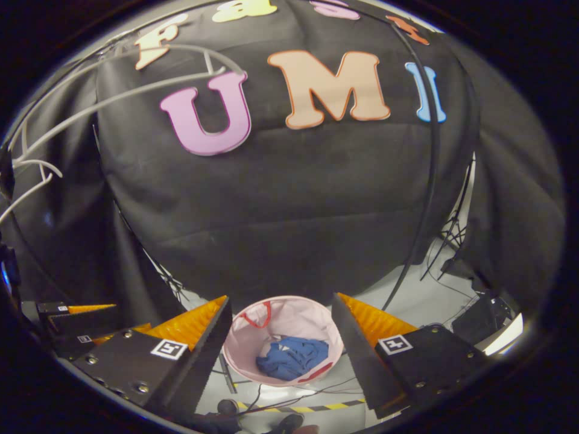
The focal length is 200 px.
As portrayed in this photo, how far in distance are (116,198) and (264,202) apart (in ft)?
2.04

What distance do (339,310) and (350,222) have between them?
1.895 feet

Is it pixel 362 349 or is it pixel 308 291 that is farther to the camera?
pixel 308 291

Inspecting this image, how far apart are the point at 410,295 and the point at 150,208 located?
1.41m

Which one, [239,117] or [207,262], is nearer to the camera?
[239,117]

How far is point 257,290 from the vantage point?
83.9cm

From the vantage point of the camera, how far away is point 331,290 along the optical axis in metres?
0.90

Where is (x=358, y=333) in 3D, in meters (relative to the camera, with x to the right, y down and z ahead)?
(0.041, 0.076, 0.087)

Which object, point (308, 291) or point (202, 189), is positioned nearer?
point (202, 189)

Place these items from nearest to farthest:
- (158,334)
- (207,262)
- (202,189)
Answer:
(158,334)
(202,189)
(207,262)

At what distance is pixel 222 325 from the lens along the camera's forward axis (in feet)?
0.37

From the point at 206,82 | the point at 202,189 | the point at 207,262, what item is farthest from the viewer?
the point at 207,262

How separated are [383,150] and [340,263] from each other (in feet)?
1.76

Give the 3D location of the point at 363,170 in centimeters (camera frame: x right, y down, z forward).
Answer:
(24.1, -16.9, 57.7)

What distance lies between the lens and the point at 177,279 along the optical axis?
0.76 meters

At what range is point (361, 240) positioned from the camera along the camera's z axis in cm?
73.1

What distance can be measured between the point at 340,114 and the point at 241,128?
11.50 inches

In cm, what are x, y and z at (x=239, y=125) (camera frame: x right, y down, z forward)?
(-14.1, -30.3, 49.3)

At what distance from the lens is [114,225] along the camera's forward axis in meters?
0.53

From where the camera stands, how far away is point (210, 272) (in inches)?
29.64

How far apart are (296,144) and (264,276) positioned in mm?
607

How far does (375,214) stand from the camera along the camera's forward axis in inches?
26.27

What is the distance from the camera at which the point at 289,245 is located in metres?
0.72
